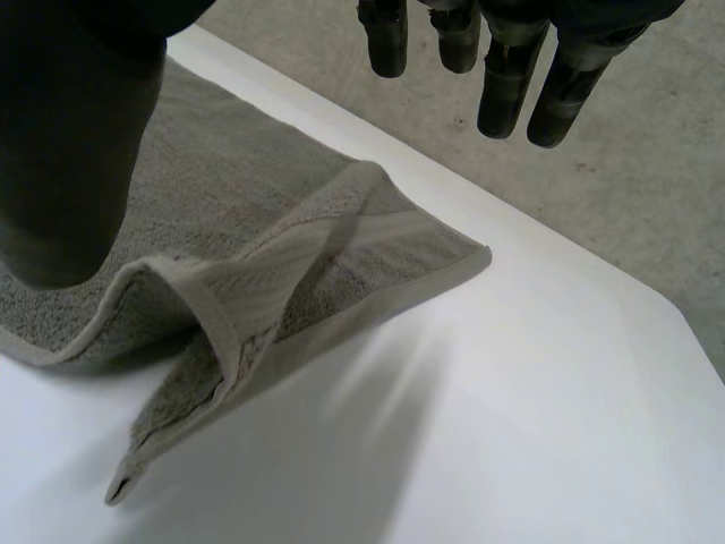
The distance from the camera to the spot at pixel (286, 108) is 63.5 centimeters.
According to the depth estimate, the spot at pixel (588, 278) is 61.0 centimeters from the camera.
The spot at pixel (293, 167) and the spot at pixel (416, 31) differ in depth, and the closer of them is the spot at pixel (293, 167).
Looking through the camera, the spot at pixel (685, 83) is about 61.0 centimeters away.
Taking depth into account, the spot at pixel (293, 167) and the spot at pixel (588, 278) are 42.7 centimeters apart.
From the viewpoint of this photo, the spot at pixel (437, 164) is 76.4 centimeters away.
